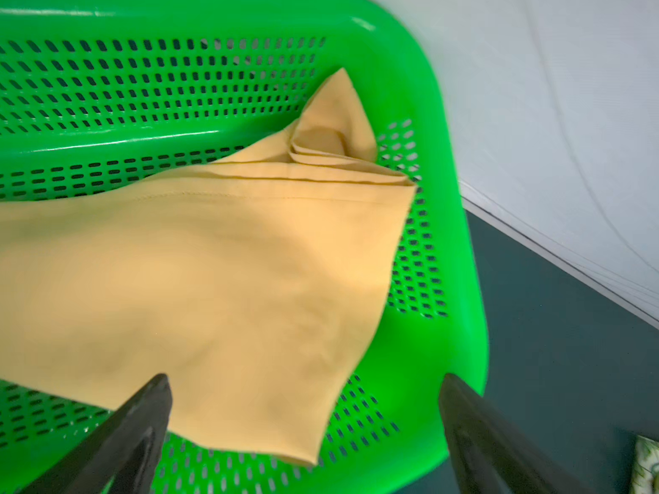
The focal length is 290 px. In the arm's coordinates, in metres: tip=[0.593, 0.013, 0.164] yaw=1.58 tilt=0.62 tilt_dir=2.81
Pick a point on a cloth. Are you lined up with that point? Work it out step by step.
Cloth: at (213, 274)
Going straight down, the gripper lands at: (266, 331)
Gap right in the picture: about -0.034 m
Gap up in the picture: about 0.036 m
Picture right, in the arm's axes = (cos(yaw), sin(yaw)) = (cos(1.58), sin(1.58)) = (-0.009, 1.000)
Picture up, in the arm's axes = (-sin(yaw), cos(yaw)) = (-1.000, -0.009)
Move = gap right * picture right + gap up * picture up = -0.034 * (-0.009, 1.000) + 0.036 * (-1.000, -0.009) = (-0.036, -0.034) m
Target = tip + move = (0.593, 0.013) + (-0.036, -0.034) = (0.557, -0.021) m
Length of the move = sqrt((-0.036)^2 + (-0.034)^2) = 0.050 m
Lined up (within 0.02 m)? 0.050 >= 0.02, so no
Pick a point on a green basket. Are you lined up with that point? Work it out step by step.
Green basket: at (67, 91)
Going straight down, the gripper lands at: (266, 331)
Gap right in the picture: about -0.111 m
Gap up in the picture: about 0.129 m
Picture right, in the arm's axes = (cos(yaw), sin(yaw)) = (cos(1.58), sin(1.58)) = (-0.009, 1.000)
Picture up, in the arm's axes = (-sin(yaw), cos(yaw)) = (-1.000, -0.009)
Move = gap right * picture right + gap up * picture up = -0.111 * (-0.009, 1.000) + 0.129 * (-1.000, -0.009) = (-0.128, -0.112) m
Target = tip + move = (0.593, 0.013) + (-0.128, -0.112) = (0.465, -0.099) m
Length of the move = sqrt((-0.128)^2 + (-0.112)^2) = 0.170 m
Lined up (within 0.02 m)? 0.170 >= 0.02, so no
